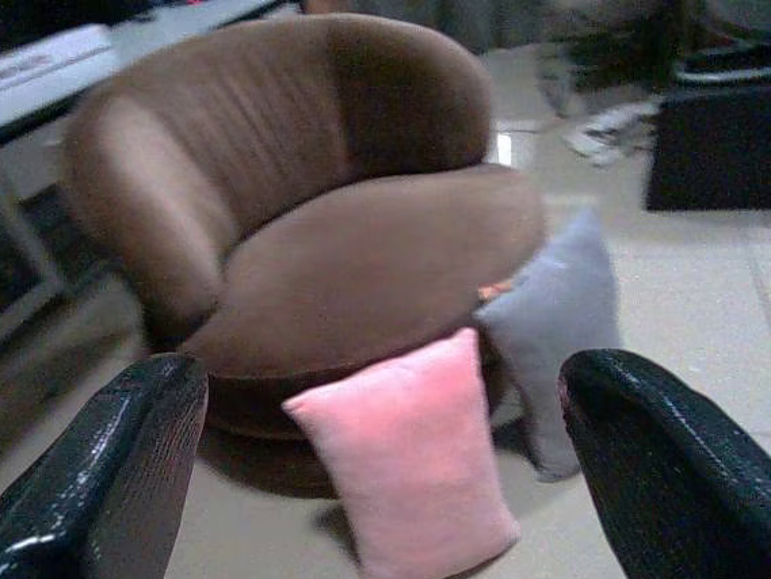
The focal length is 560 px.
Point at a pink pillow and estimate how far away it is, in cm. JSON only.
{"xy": [399, 433], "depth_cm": 70.9}
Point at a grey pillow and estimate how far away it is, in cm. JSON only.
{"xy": [558, 311], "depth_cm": 78.6}
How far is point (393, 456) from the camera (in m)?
0.713
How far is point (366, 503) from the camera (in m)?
0.739
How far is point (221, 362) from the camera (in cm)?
83.5
